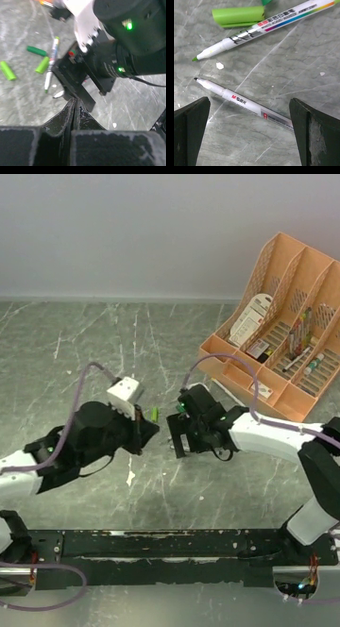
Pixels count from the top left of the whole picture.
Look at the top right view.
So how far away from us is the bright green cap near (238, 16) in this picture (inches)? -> Its depth is about 4.7 in.
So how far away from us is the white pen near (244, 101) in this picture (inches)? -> Its depth is about 6.1 in.
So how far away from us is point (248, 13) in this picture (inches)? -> Its depth is about 4.7 in.
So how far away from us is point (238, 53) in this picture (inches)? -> Its depth is about 5.5 in.
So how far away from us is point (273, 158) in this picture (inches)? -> Its depth is about 7.2 in.
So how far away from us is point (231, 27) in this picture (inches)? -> Its depth is about 5.2 in.
